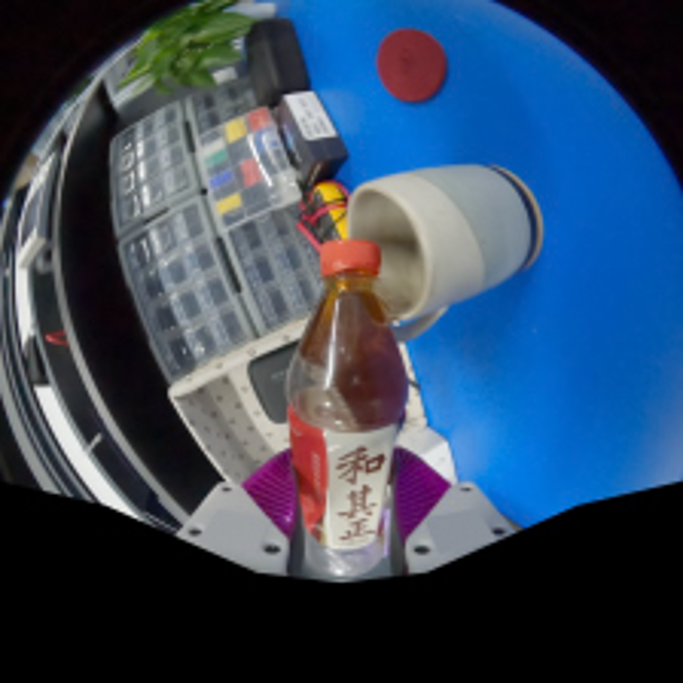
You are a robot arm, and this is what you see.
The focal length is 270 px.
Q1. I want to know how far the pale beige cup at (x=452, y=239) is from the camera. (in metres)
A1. It's roughly 0.10 m from the lens.

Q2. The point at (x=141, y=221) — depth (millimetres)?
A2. Somewhere near 319 mm.

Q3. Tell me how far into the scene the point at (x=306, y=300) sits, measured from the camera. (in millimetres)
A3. It's about 433 mm away.

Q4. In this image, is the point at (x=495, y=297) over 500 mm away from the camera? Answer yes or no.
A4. no

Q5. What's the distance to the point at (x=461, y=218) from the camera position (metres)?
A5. I'd say 0.10 m.

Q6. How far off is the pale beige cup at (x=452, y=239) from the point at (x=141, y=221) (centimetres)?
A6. I'd say 48 cm.

